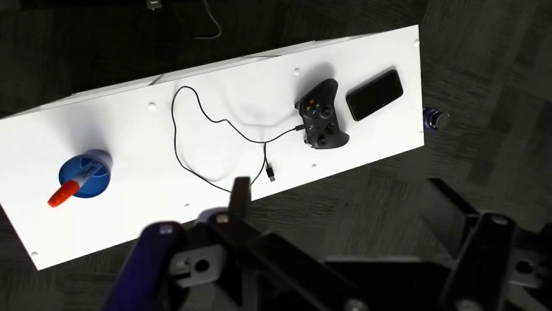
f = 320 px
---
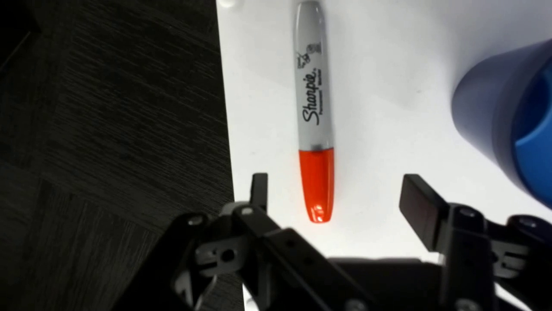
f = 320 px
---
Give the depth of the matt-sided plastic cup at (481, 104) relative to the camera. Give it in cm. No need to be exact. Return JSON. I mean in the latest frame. {"result_cm": 15}
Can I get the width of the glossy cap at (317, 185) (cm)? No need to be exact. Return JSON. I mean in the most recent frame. {"result_cm": 2}
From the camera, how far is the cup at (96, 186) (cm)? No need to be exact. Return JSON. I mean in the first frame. {"result_cm": 56}
